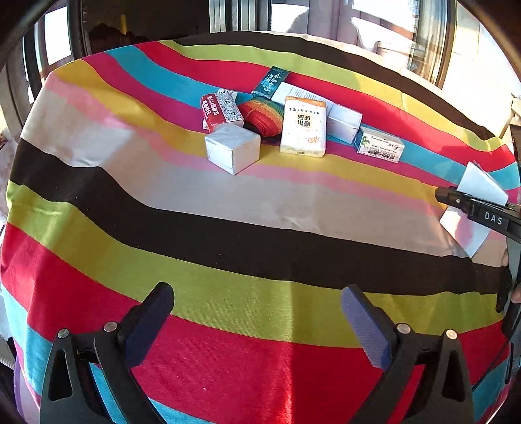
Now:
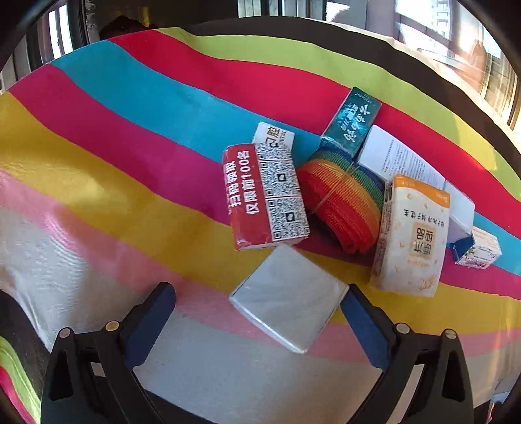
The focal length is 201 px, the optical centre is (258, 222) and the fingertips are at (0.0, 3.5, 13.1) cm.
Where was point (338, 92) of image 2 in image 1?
[264, 70]
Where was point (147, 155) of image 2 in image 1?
[161, 103]
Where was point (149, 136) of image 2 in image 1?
[161, 97]
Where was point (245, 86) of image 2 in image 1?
[212, 73]
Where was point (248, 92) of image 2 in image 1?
[214, 76]
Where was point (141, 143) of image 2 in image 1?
[158, 99]
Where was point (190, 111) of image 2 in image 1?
[181, 87]
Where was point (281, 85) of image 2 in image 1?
[232, 71]
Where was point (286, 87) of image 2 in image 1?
[235, 72]
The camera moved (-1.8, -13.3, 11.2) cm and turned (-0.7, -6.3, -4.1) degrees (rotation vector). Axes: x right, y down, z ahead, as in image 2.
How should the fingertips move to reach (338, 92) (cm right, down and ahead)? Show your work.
In image 1: (264, 70)
Lens distortion: too large to triangulate
Depth ≈ 16.6 cm
Right of the camera ≈ 8.4 cm
Down from the camera ≈ -13.5 cm
Offset = (right, down, depth) - fingertips = (8.4, -13.5, 16.6) - (0.0, 3.5, 13.1) = (8.4, -17.0, 3.5) cm
Is that point where the fingertips would close? no
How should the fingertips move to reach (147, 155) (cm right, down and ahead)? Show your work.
In image 1: (161, 103)
Lens distortion: too large to triangulate
Depth ≈ 13.8 cm
Right of the camera ≈ -9.0 cm
Down from the camera ≈ -5.4 cm
Offset = (right, down, depth) - fingertips = (-9.0, -5.4, 13.8) - (0.0, 3.5, 13.1) = (-9.0, -8.9, 0.7) cm
Is that point where the fingertips would close? no
